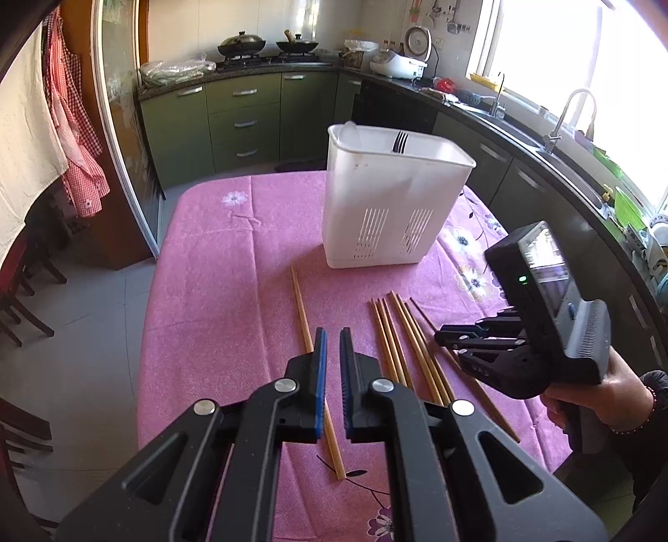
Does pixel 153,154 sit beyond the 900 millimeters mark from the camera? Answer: yes
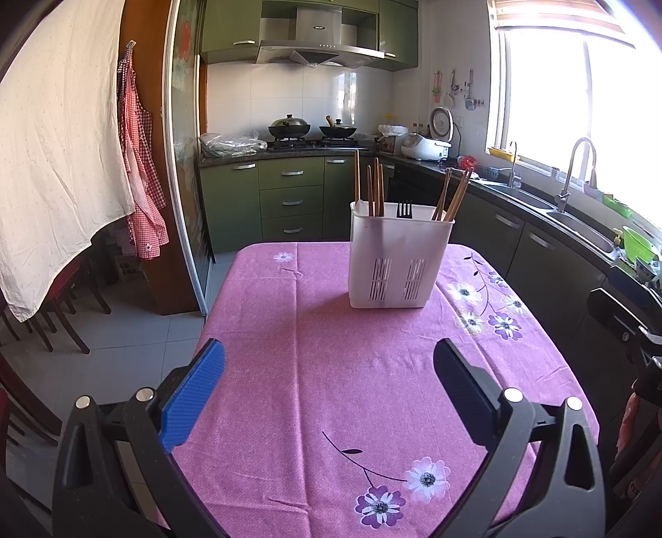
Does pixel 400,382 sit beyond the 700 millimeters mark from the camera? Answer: no
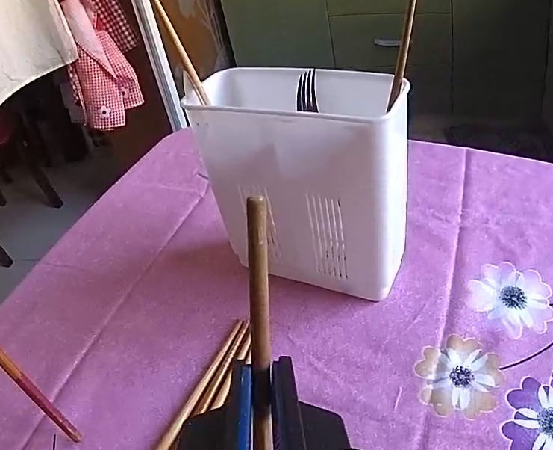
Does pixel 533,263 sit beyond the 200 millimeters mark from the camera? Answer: yes
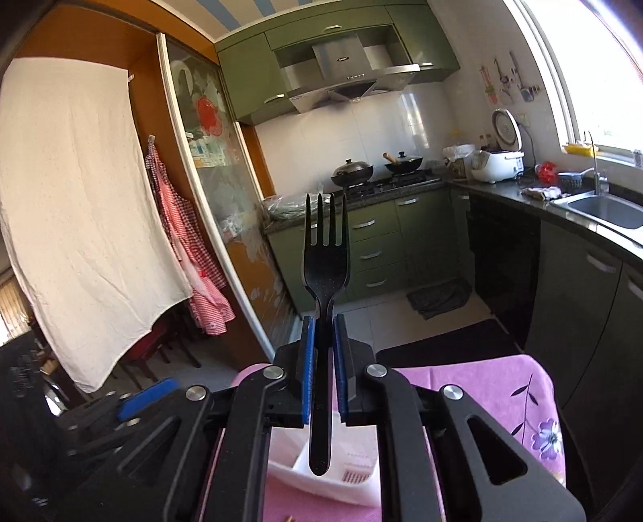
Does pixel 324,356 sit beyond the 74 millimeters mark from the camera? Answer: yes
